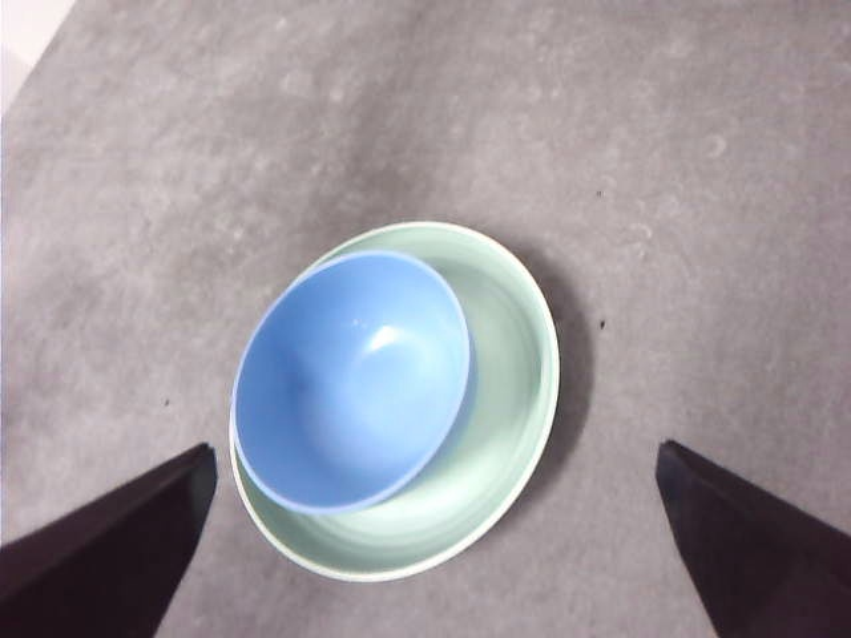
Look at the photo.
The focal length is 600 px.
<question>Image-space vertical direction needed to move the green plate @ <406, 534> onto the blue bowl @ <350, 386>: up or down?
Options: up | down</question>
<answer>up</answer>
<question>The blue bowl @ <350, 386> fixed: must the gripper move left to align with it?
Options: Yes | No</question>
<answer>Yes</answer>
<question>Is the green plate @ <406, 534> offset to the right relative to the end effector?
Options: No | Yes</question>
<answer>No</answer>
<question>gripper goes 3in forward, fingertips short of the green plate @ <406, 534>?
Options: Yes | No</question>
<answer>Yes</answer>
